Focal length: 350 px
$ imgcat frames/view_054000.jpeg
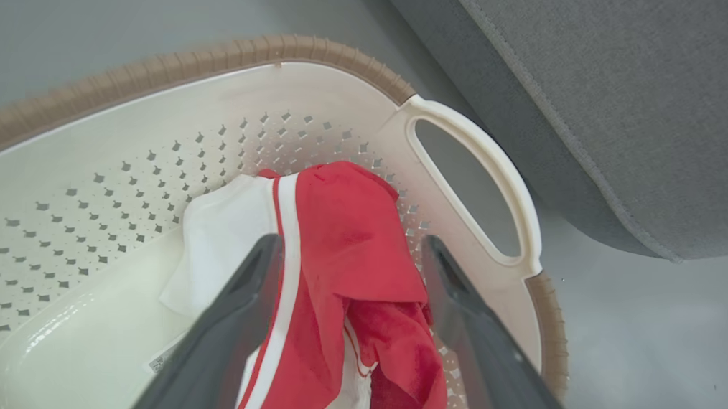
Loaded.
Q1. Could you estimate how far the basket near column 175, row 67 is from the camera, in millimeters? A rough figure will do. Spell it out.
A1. One hundred fifty-eight millimetres.

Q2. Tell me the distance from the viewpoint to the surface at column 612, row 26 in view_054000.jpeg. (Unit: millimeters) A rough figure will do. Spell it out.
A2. Two hundred thirty-four millimetres.

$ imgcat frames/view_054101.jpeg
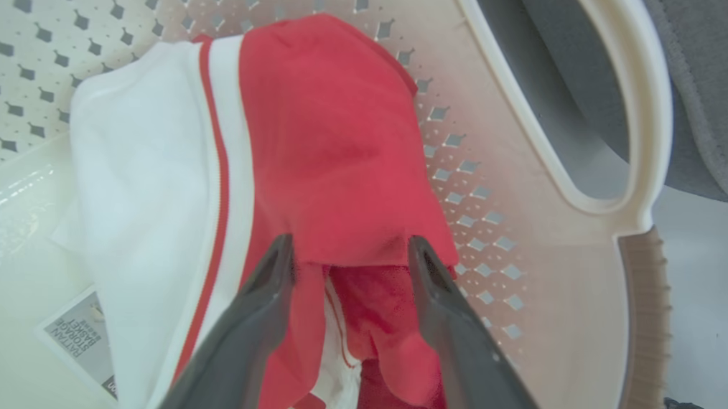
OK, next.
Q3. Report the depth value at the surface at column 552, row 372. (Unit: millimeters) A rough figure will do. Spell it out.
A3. One hundred twenty-five millimetres.

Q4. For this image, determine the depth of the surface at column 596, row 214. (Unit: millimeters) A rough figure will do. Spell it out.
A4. One hundred sixteen millimetres.

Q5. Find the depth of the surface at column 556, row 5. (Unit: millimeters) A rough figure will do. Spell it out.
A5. Two hundred thirty millimetres.

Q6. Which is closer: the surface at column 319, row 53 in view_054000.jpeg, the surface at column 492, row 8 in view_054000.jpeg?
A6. The surface at column 319, row 53 in view_054000.jpeg.

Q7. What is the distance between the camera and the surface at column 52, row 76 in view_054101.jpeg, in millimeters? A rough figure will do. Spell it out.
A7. One hundred forty-five millimetres.

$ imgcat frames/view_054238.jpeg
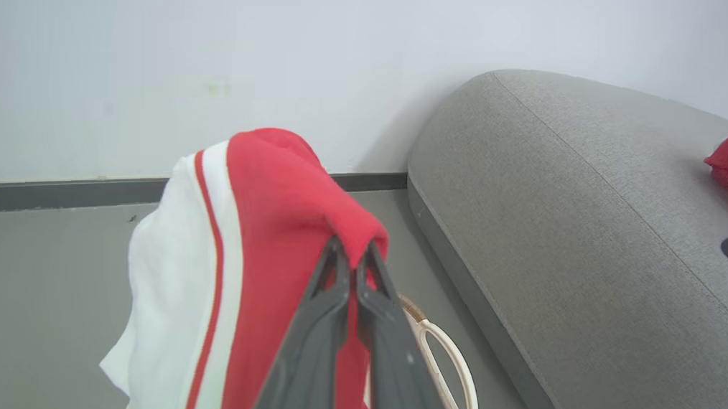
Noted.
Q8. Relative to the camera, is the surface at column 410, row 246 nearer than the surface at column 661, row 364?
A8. No.

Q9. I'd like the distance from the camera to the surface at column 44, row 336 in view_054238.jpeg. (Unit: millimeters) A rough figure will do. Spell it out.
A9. Three hundred seventy-six millimetres.

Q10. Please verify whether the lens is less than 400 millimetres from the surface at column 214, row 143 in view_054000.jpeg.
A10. Yes.

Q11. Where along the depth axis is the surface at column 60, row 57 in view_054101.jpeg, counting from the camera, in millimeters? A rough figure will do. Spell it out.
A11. One hundred forty-one millimetres.

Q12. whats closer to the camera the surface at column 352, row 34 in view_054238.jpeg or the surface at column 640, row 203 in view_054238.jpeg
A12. The surface at column 640, row 203 in view_054238.jpeg.

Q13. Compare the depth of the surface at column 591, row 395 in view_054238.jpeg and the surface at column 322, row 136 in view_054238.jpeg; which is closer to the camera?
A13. The surface at column 591, row 395 in view_054238.jpeg.

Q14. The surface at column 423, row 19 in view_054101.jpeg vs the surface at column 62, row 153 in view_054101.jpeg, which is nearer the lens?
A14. The surface at column 423, row 19 in view_054101.jpeg.

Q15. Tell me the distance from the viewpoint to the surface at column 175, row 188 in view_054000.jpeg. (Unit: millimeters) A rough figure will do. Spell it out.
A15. Two hundred thirty-one millimetres.

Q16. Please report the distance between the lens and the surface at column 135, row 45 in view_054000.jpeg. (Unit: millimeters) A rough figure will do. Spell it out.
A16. Two hundred ninety-nine millimetres.

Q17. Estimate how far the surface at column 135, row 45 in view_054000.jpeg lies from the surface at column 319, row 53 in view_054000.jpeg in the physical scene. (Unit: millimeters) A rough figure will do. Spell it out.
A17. Two hundred sixteen millimetres.

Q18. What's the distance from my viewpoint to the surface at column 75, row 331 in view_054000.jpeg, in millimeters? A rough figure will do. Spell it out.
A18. Two hundred thirteen millimetres.

